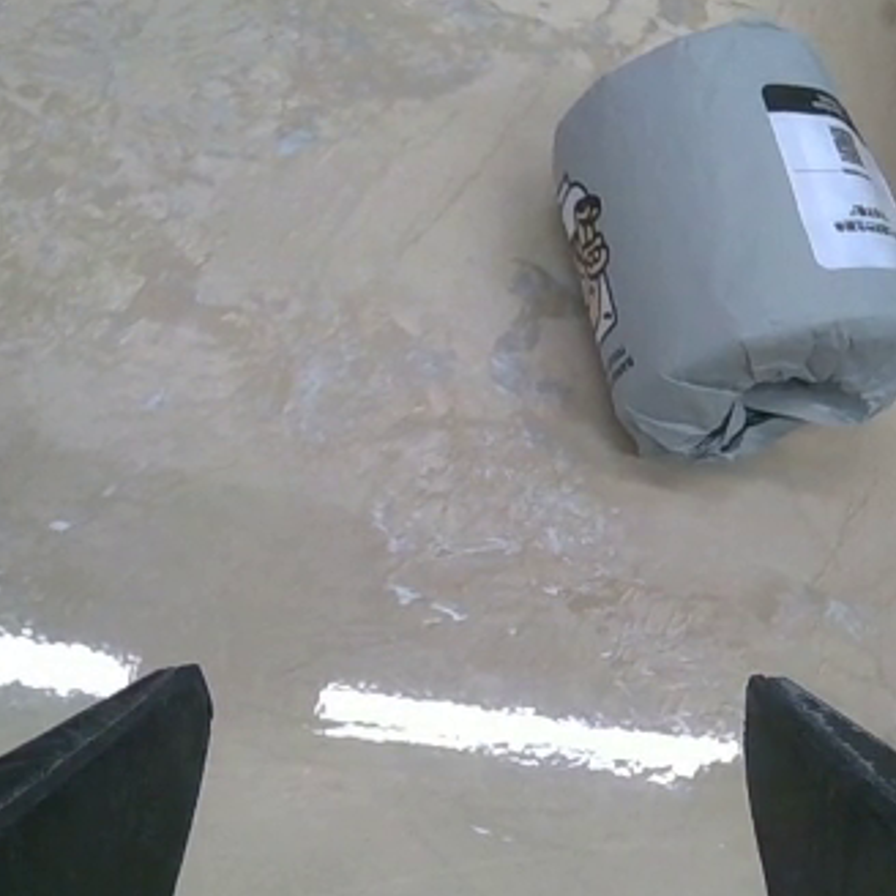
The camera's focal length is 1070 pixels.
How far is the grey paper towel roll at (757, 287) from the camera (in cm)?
35.7
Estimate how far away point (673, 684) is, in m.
0.391
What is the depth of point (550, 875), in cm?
36.1
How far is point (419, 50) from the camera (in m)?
0.431
